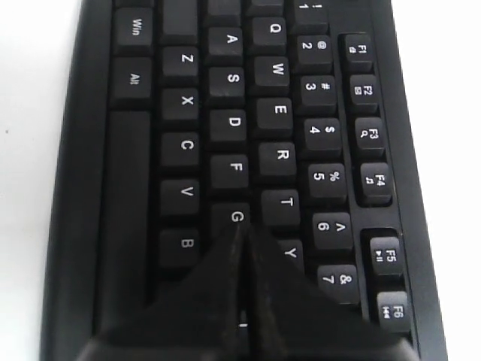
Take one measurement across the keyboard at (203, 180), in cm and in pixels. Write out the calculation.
Real size ~ 14.4 cm
Endpoints: (56, 180), (418, 180)
Apparent size = 418 - 56 = 362 px
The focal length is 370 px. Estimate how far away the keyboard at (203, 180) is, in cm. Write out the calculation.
Distance = focal length * real size / apparent size = 370 * 14.4 / 362 = 14.7 cm
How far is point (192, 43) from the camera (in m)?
0.159
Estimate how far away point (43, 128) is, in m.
0.164
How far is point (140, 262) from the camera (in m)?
0.134
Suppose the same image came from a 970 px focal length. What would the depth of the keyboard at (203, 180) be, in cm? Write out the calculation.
Distance = focal length * real size / apparent size = 970 * 14.4 / 362 = 38.6 cm
